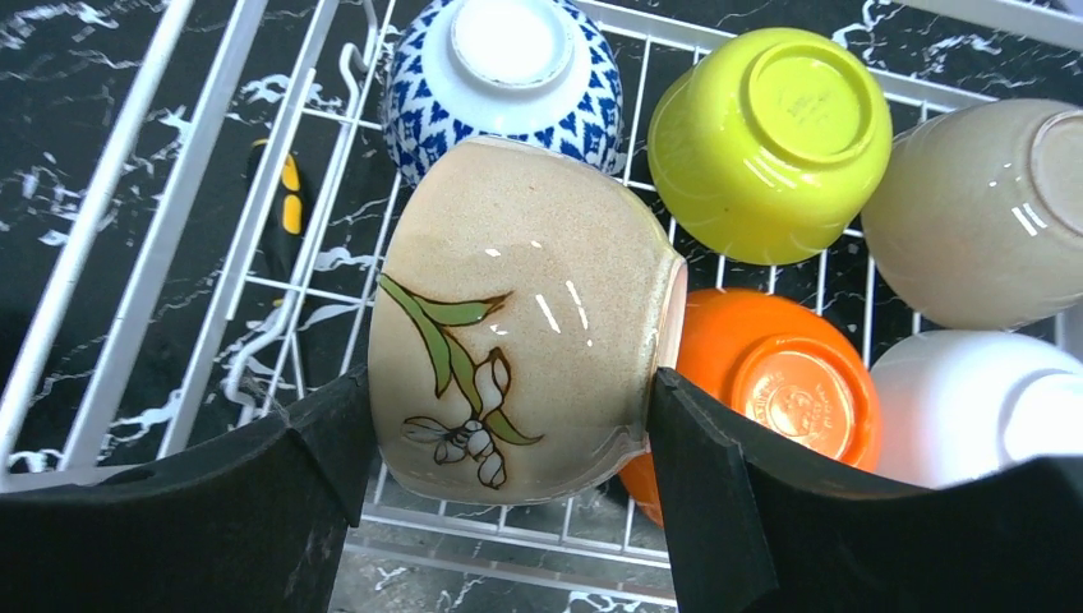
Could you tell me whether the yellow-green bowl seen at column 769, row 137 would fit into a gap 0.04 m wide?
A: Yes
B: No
B
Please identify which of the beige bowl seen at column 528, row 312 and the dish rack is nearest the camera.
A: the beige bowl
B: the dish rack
A
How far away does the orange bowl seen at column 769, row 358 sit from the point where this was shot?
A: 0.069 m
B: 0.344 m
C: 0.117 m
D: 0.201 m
D
